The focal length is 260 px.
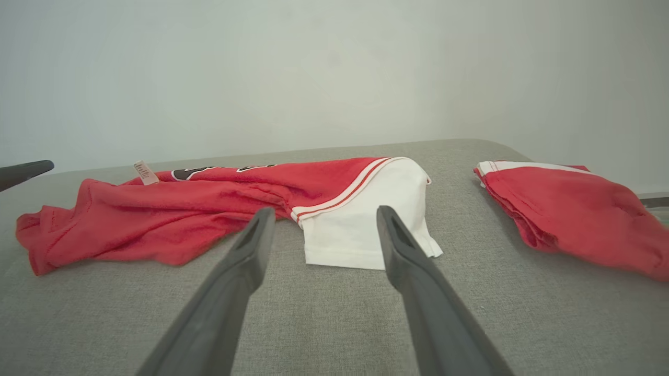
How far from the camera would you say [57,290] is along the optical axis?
0.226 meters

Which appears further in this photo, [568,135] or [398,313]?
[568,135]

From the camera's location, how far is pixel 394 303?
0.657 feet

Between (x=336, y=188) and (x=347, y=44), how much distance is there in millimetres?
418

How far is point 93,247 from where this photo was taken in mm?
244

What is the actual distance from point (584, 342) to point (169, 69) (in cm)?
76.1

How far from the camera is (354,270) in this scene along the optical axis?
22.7 cm

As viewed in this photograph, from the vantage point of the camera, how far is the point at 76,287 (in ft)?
0.747

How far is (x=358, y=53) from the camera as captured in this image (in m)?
0.536

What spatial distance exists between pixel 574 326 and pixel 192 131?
2.397ft

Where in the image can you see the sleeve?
(366,220)

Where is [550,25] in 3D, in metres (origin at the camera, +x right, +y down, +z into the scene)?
(0.453, -0.384, 0.512)

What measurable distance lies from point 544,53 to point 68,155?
46.21 inches

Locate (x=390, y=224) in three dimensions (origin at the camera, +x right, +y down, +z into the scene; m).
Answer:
(0.021, 0.007, 0.098)

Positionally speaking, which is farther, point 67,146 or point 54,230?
point 67,146

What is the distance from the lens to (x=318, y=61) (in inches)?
21.35

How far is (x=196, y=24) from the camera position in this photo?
1.646 feet

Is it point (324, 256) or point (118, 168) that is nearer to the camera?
point (324, 256)
